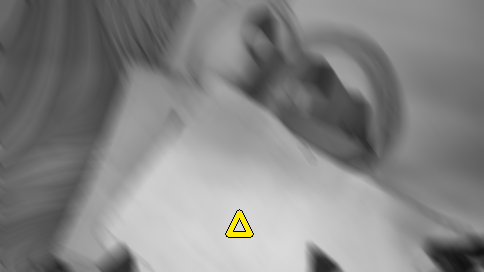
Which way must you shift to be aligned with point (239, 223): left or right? From the hand's current position, point (239, 223) is to the right.
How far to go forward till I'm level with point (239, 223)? In the pointing direction, the distance still to close between the jaws and point (239, 223) is 3.9 in.
